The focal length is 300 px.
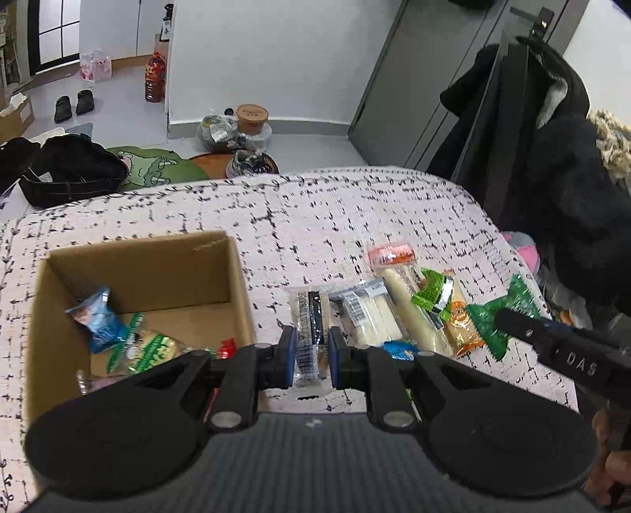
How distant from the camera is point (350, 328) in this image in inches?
10.64

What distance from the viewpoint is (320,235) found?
1.111 feet

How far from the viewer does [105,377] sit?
17.8cm

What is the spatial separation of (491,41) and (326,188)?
898mm

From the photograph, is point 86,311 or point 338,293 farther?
point 338,293

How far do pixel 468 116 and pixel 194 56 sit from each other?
1.019 metres

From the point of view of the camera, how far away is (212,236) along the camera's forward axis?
19.3cm

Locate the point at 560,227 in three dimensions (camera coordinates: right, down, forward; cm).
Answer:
(38.9, -5.6, 33.7)

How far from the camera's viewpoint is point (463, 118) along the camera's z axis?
1.802 feet

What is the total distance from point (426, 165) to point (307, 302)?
3.580 feet

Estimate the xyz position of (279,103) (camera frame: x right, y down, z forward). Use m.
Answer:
(-0.157, -0.736, 1.210)

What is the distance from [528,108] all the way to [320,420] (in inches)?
20.77

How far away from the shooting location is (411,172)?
0.478 m

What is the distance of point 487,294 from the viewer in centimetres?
35.3

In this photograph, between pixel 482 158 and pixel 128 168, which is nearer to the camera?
pixel 482 158

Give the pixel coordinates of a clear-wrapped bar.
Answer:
(311, 323)

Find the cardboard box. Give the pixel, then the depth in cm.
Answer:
[138,276], 19.8 cm

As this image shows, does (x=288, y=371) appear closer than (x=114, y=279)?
Yes

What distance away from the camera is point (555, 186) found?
0.325 m
